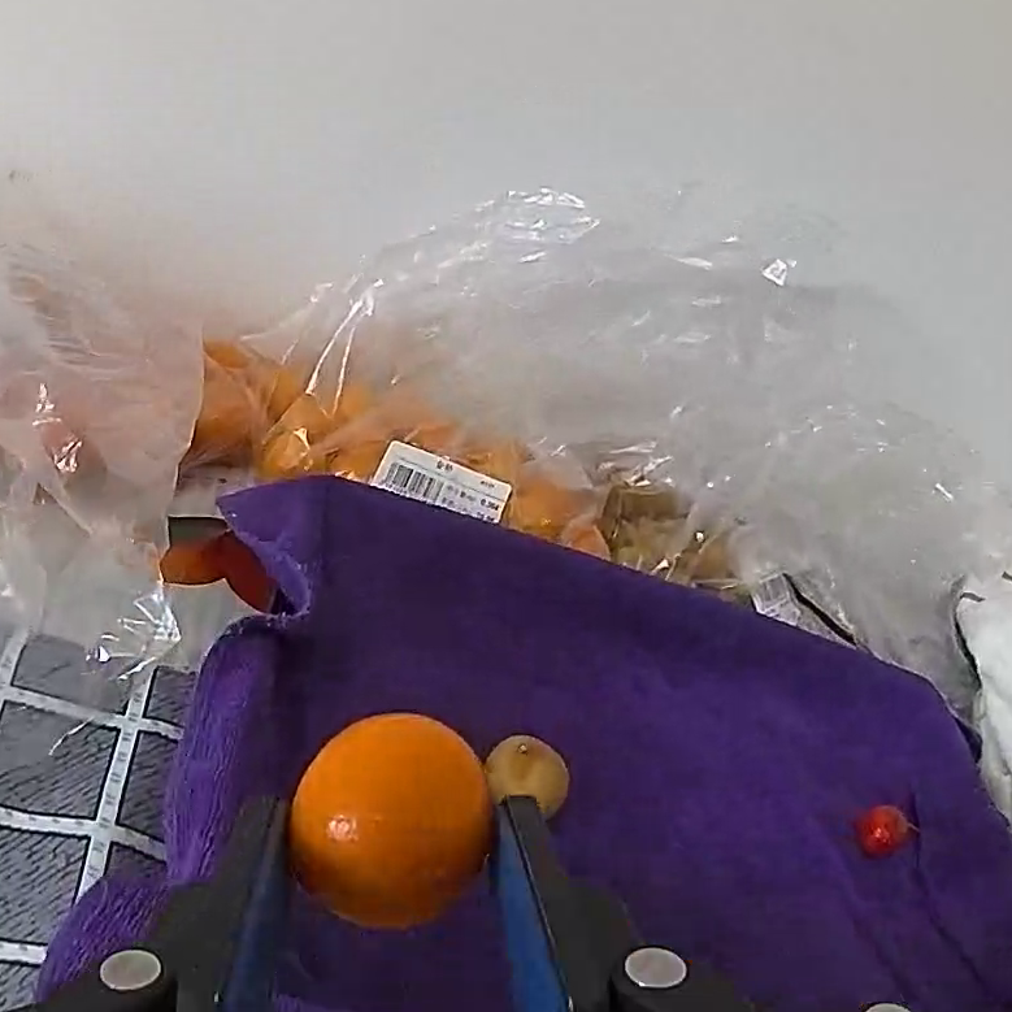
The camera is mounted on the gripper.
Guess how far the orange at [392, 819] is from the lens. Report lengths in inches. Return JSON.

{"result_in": 4.2}

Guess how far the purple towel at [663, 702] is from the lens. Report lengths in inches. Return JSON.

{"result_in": 12.4}

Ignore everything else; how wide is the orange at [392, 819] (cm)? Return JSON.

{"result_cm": 2.8}

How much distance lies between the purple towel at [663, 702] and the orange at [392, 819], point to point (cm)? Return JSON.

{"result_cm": 23.8}

